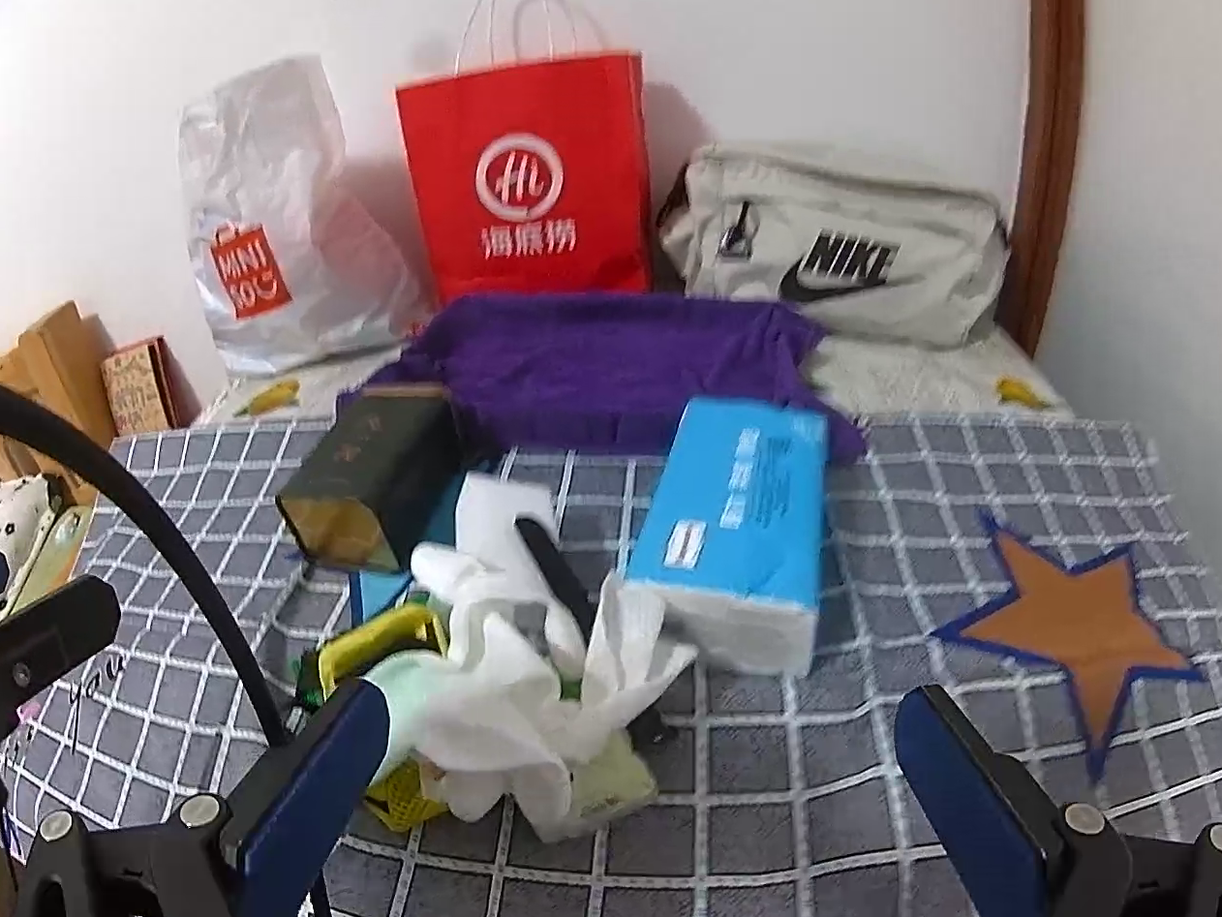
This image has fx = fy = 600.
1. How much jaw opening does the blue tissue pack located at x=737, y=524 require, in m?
0.086 m or so.
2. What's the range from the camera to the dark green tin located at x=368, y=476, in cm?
The camera is 32.0 cm from the dark green tin located at x=368, y=476.
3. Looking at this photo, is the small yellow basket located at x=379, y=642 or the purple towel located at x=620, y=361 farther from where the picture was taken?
The farther one is the purple towel.
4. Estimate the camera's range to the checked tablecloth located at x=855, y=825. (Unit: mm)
The depth is 213 mm.
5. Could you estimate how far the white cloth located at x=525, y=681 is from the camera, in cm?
Somewhere near 21.6 cm.
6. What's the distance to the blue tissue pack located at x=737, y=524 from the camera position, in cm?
I'd say 27.8 cm.
